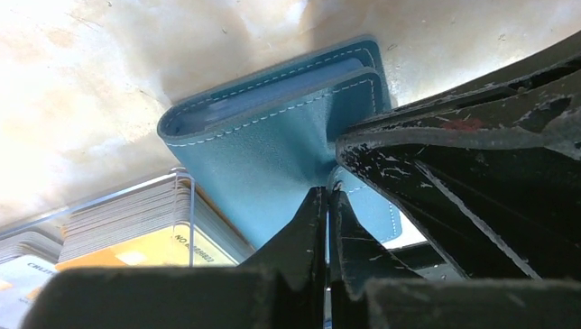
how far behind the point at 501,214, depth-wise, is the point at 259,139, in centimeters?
4.0 centimetres

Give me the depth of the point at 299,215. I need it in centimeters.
11.4 centimetres

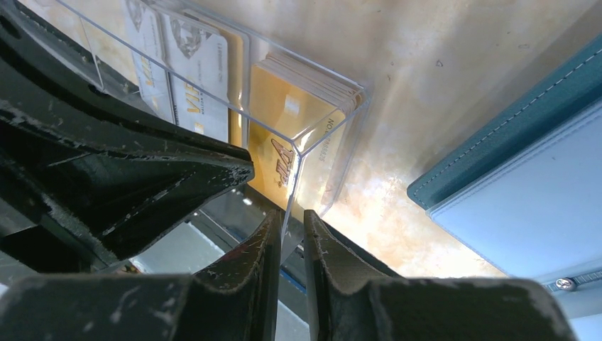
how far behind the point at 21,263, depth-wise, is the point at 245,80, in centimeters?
8.3 centimetres

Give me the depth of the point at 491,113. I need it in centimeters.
12.3 centimetres

